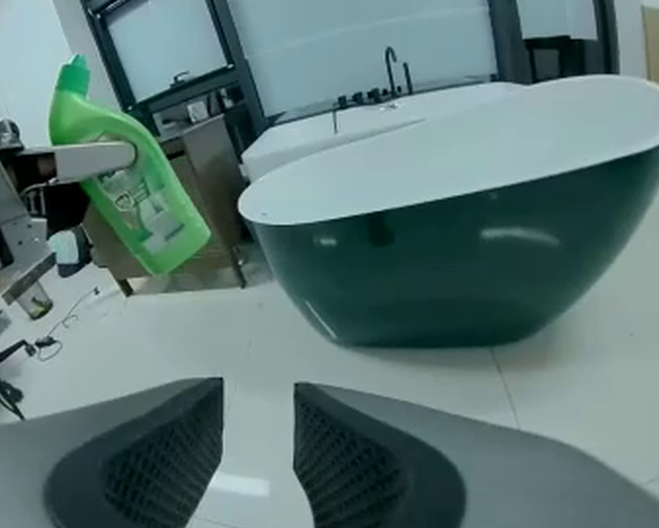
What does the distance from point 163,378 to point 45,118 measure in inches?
78.76

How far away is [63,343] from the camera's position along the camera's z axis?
1.113 meters

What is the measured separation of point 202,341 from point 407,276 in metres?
0.808

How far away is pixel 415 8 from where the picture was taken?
1348 mm

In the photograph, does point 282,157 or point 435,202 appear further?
point 282,157

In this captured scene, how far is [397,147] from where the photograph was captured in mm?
1001

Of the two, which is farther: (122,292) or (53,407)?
(122,292)

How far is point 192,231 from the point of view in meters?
0.269

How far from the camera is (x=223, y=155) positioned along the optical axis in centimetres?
124.3

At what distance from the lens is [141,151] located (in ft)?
0.749

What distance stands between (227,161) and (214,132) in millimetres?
162

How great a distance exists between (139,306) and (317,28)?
183.8cm

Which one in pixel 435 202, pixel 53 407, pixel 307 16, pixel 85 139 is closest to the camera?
pixel 85 139

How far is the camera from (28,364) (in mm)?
992

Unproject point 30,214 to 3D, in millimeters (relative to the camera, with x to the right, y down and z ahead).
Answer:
(-250, -39, 168)

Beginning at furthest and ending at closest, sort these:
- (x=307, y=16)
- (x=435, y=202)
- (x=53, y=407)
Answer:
(x=307, y=16) > (x=53, y=407) > (x=435, y=202)

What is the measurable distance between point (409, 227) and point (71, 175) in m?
0.539

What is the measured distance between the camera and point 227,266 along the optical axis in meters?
1.226

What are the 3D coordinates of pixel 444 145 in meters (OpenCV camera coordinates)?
(0.416, -0.404, 0.991)

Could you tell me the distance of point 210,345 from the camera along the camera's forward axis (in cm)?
103.3

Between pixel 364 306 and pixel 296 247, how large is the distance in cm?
24.3

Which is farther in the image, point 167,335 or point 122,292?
point 122,292

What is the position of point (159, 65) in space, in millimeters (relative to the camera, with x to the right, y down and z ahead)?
(-1048, -1296, 1451)
